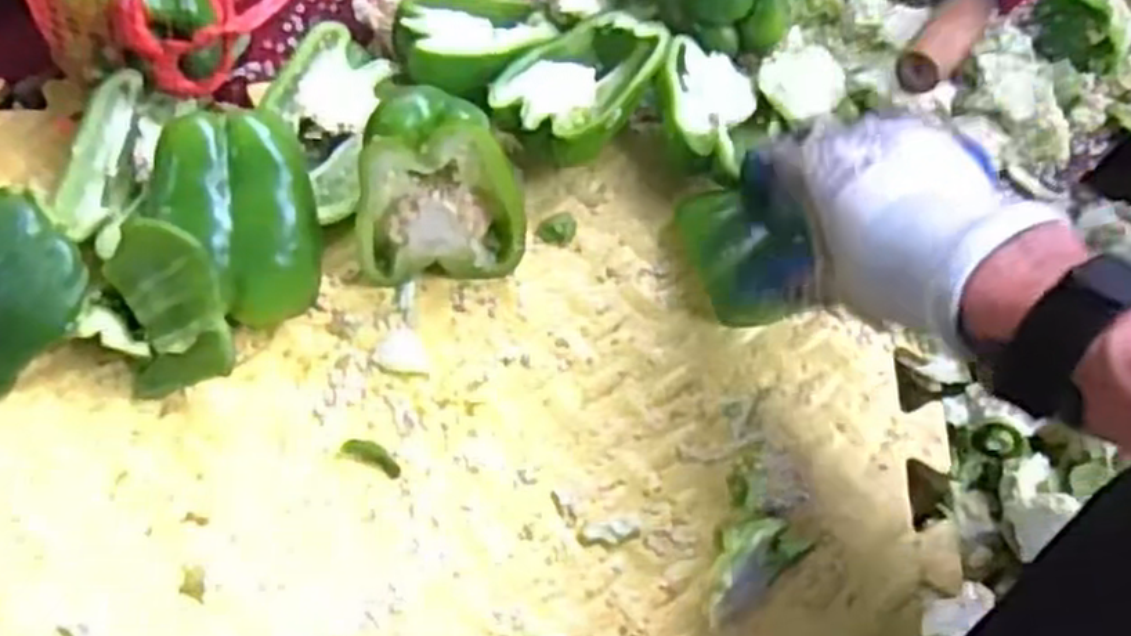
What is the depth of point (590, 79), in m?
0.518
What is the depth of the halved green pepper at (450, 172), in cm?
48.2
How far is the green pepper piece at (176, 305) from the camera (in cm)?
47.1
